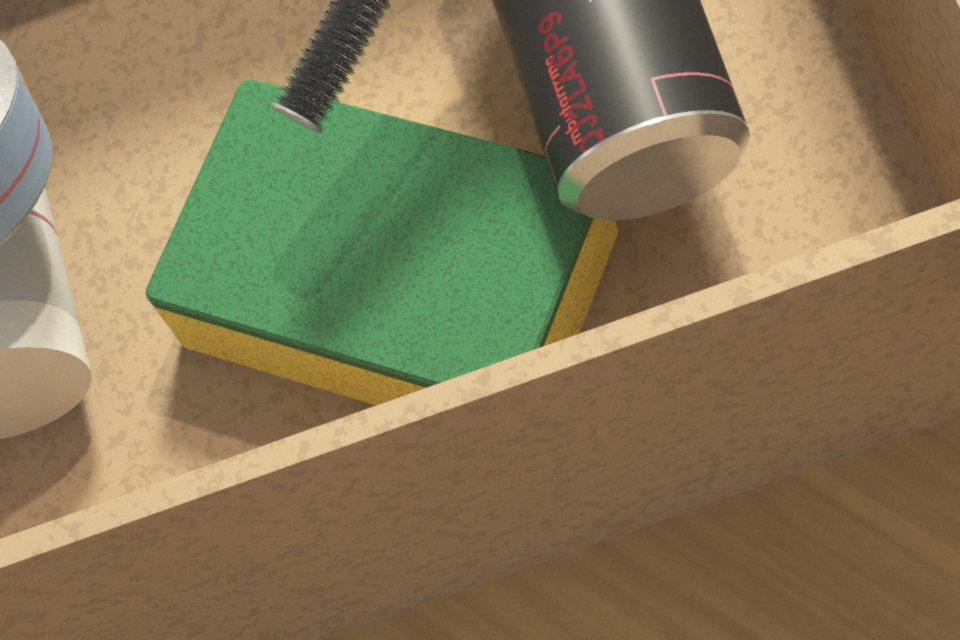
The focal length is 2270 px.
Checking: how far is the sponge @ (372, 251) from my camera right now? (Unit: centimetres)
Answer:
62.8 centimetres.
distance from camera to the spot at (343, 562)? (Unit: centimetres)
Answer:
58.1 centimetres.
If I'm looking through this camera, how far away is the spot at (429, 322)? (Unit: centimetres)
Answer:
61.7 centimetres.
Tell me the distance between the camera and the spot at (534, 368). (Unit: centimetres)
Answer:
51.8 centimetres.
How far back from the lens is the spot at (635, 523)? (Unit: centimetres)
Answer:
62.0 centimetres.
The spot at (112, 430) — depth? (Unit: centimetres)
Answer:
66.1 centimetres.
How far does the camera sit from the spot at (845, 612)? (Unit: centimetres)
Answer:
60.5 centimetres.
